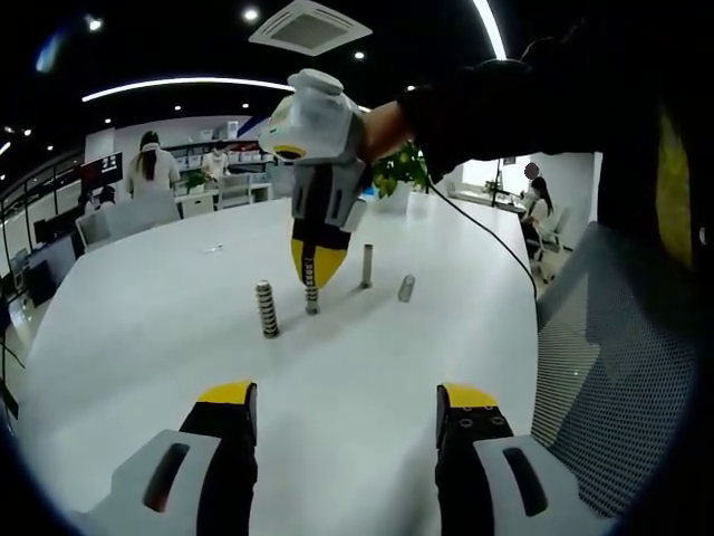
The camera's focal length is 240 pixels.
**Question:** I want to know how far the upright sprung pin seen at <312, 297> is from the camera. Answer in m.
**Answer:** 0.260

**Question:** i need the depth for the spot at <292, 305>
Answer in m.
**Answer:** 0.277

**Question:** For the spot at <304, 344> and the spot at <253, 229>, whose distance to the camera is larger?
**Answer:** spot at <253, 229>

